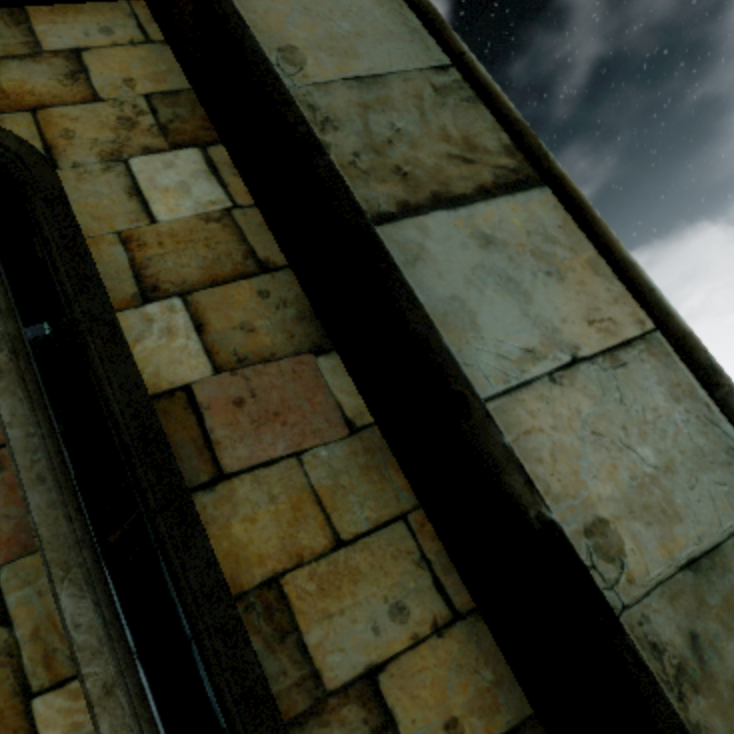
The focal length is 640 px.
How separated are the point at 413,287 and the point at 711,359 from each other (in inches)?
32.8

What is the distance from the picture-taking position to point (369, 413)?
204 centimetres

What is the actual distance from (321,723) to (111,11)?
9.16 ft

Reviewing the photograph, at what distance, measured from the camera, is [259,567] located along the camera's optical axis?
1.73 meters

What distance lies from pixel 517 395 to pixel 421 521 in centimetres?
56

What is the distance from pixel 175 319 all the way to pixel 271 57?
33.9 inches

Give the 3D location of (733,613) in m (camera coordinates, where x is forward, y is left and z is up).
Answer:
(1.40, -0.81, -0.54)

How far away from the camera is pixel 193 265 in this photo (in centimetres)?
216

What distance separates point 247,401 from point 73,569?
653 millimetres

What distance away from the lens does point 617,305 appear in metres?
1.78

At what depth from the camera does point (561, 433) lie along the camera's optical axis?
5.01 ft

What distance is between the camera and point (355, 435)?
6.54 ft

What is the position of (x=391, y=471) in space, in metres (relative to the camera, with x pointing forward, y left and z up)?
(1.96, -0.08, -0.32)

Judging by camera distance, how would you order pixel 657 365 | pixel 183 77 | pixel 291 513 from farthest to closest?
pixel 183 77 > pixel 291 513 > pixel 657 365

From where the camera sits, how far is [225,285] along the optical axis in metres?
2.15

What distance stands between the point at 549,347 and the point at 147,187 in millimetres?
1519

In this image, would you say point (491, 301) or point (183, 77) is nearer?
point (491, 301)

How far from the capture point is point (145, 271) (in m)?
2.11

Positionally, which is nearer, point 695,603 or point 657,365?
point 695,603

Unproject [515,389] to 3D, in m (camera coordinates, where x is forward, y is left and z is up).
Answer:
(1.56, -0.36, -0.05)

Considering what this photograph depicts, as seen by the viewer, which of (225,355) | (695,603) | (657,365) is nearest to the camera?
(695,603)

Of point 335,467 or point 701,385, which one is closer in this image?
point 701,385

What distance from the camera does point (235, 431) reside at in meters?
1.91
